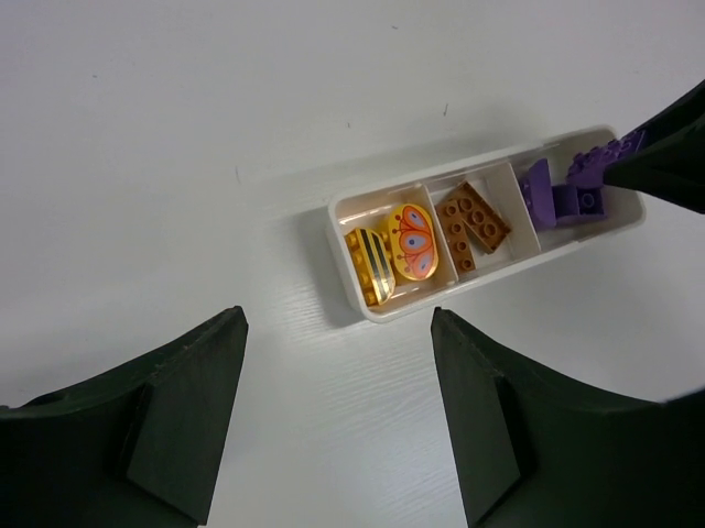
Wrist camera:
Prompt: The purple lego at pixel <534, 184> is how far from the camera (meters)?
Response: The purple lego at pixel <534, 184> lies at roughly 0.392 m from the camera.

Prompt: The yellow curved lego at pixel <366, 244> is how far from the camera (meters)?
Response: The yellow curved lego at pixel <366, 244> lies at roughly 0.333 m from the camera.

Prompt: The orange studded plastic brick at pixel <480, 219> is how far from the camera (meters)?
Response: The orange studded plastic brick at pixel <480, 219> lies at roughly 0.391 m from the camera.

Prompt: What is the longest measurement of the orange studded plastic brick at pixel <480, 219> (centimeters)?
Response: In real life, the orange studded plastic brick at pixel <480, 219> is about 6.4 cm long.

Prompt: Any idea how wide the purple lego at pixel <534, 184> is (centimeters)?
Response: The width across the purple lego at pixel <534, 184> works out to 2.4 cm.

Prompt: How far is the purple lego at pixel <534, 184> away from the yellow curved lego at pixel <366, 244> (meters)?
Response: Measured in 3D, the distance from the purple lego at pixel <534, 184> to the yellow curved lego at pixel <366, 244> is 0.176 m.

